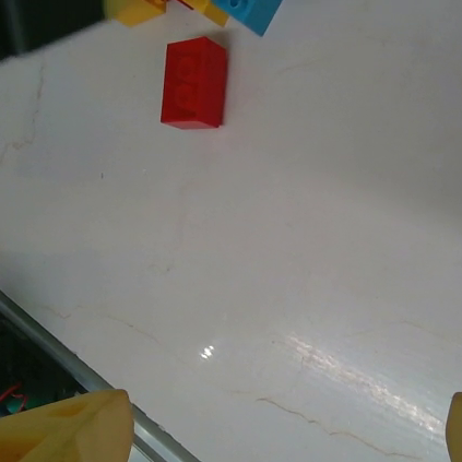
How far to the left or right of where the gripper is pointing is the red lego at <194, 62> in inches? Answer in a sentence. Laterally, the red lego at <194, 62> lies away from the gripper tips by 2.2 inches to the left.
what's the forward distance to the red lego at <194, 62> from the fingertips along the gripper's axis
[inches] Answer in a sentence. The red lego at <194, 62> lies ahead of the gripper tips, along the gripper axis, by 8.2 inches.
which way in the cam pic up or down so the jaws face the red lego at <194, 62>
Answer in a sentence. From the wrist cam's viewpoint, getting the tool on the red lego at <194, 62> means going up.
